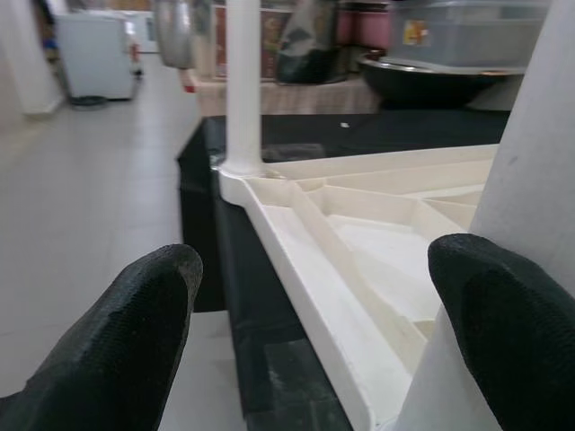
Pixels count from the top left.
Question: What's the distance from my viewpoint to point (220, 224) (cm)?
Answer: 36.1

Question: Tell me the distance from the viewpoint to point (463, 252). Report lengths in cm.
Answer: 8.5

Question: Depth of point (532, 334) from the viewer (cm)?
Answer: 6.6

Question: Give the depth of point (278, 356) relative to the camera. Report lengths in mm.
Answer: 211

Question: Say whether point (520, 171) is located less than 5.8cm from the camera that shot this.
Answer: Nope.

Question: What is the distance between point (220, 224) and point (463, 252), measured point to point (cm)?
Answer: 29.7

